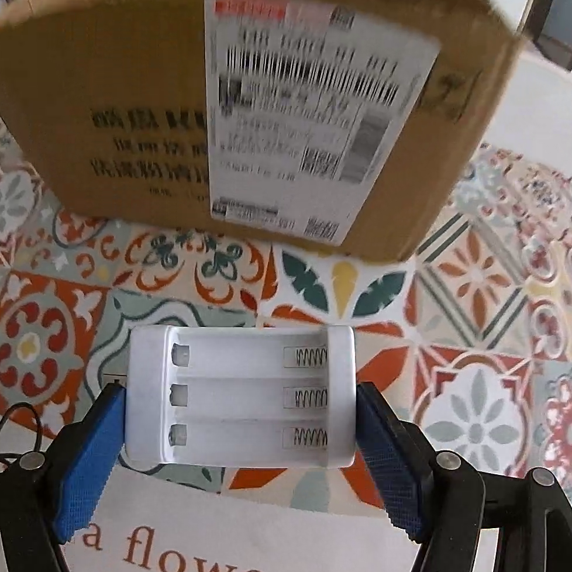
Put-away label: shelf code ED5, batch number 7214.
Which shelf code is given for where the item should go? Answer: The shelf code is ED5.
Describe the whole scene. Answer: A gripper with two padded fingers is around a white plastic case that has three empty slots with metal springs. Behind it, a brown cardboard box with a white printed label sits on a surface covered in colourful floral tile patterns. Part of some printed lettering shows along the bottom.
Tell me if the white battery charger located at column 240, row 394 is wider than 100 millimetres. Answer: nope
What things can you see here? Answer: There is a white battery holder between two gripper fingers, a cardboard box with a shipping label, a patterned tile-style surface and a thin black cable.
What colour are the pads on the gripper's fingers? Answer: Blue
